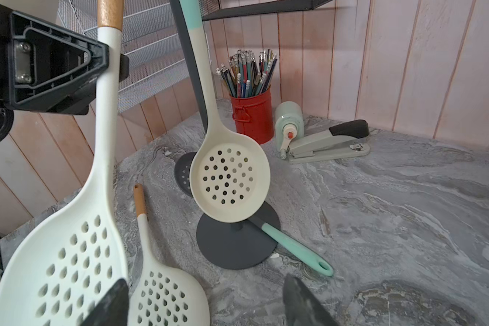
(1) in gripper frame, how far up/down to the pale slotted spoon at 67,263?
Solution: 5.4 cm down.
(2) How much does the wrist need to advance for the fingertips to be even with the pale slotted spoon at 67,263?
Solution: 5.8 cm forward.
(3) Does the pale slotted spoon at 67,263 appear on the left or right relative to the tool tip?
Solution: Left.
